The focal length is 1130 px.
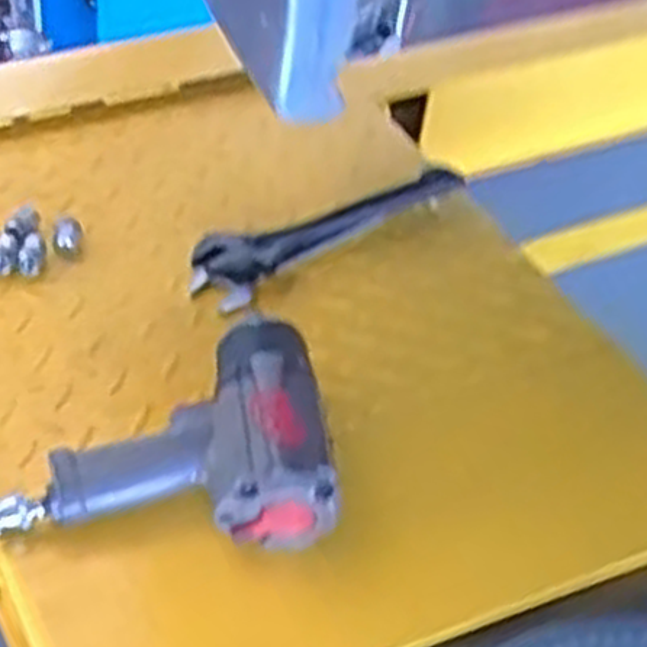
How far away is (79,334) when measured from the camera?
83.4cm

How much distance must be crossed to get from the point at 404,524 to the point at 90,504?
203mm

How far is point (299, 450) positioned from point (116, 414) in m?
0.16

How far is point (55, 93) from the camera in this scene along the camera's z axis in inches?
40.92

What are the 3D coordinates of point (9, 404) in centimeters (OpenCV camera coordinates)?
(-22.0, 5.5, 77.5)

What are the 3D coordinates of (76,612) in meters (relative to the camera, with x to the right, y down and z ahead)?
(-0.152, 0.179, 0.675)

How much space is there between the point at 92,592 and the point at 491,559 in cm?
25.2

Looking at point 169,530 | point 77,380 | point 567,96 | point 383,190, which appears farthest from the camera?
point 567,96

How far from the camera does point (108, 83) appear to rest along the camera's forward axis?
3.528 ft

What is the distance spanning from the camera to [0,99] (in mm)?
1016

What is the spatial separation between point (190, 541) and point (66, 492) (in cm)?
8.4

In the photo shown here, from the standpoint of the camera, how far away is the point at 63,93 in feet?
3.42

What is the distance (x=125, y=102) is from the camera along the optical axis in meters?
1.07

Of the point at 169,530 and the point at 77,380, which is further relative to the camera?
the point at 77,380

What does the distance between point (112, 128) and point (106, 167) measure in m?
0.06

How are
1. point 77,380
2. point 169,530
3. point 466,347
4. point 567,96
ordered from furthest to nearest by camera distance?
point 567,96, point 466,347, point 77,380, point 169,530

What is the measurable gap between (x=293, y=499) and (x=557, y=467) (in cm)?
20.9

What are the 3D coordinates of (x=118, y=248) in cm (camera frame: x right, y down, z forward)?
(-16.7, -6.1, 92.0)

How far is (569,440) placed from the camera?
808 millimetres

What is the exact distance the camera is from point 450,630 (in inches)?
26.89

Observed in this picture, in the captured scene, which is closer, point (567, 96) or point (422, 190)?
point (422, 190)

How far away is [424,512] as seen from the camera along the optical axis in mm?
744

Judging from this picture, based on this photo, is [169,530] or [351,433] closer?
[169,530]
